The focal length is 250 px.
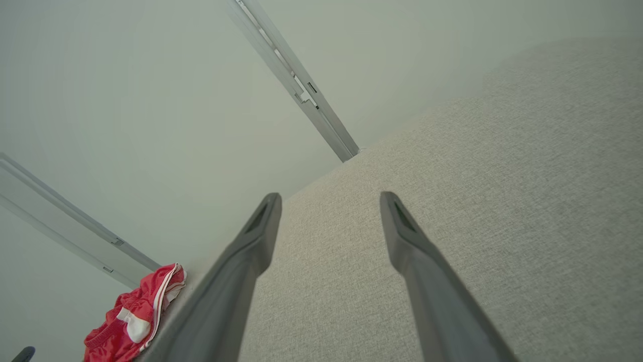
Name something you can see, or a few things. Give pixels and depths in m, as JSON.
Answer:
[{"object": "garment", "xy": [132, 317], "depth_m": 0.425}]

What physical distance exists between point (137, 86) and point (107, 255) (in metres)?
0.705

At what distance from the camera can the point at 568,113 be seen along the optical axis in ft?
0.797

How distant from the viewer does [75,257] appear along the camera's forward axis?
2.708 feet

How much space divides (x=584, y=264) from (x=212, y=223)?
87.4 cm

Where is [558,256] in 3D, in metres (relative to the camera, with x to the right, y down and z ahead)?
(0.170, 0.054, 0.169)

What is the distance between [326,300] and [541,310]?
0.592ft

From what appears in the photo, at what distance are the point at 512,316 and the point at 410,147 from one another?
25.4 centimetres

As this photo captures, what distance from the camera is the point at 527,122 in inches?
10.53

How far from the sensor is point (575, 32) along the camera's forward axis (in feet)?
1.578

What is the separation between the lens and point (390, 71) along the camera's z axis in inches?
21.72

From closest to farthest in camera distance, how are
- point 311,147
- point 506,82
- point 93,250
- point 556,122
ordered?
point 556,122, point 506,82, point 311,147, point 93,250

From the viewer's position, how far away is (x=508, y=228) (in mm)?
203

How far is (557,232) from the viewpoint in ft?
0.585

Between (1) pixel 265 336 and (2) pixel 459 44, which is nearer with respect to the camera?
(1) pixel 265 336

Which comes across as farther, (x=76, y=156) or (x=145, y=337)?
(x=76, y=156)

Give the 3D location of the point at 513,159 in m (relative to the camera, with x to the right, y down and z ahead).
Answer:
(0.195, -0.021, 0.245)

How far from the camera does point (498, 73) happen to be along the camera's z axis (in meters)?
0.374
